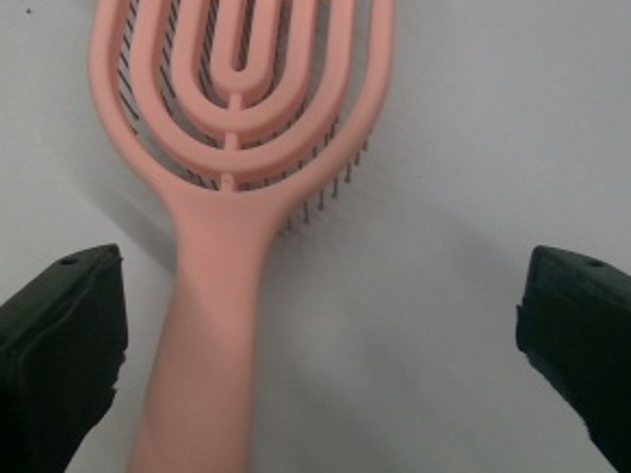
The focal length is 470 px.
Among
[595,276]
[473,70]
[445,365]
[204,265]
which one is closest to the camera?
[595,276]

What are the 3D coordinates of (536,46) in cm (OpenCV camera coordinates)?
(7.8, -6.7, 17.2)

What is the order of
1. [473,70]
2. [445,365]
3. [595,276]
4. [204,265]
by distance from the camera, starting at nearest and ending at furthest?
[595,276] < [204,265] < [445,365] < [473,70]

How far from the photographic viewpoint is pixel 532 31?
0.570 ft

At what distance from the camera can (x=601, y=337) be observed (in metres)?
0.08

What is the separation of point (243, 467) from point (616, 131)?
159 mm

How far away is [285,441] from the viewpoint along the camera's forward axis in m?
0.12

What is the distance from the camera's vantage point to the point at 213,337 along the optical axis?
0.10m

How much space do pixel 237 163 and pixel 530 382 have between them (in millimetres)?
102

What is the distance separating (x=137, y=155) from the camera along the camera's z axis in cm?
10.8

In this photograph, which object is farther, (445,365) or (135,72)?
(445,365)

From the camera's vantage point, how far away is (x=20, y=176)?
133mm

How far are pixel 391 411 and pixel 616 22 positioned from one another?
16.2 centimetres

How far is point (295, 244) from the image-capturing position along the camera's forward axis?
0.14 m

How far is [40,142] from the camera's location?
0.448 ft

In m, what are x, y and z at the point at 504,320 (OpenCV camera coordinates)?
(0.055, 0.024, 0.142)

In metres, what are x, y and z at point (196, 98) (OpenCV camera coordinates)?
(-0.029, -0.033, 0.111)

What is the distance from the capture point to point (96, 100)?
0.11m

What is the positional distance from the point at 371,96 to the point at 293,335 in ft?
0.22

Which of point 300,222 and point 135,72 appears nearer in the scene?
point 135,72

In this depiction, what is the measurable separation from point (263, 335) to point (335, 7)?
0.276 ft

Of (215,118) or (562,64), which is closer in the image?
(215,118)

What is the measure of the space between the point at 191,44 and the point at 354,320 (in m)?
0.09
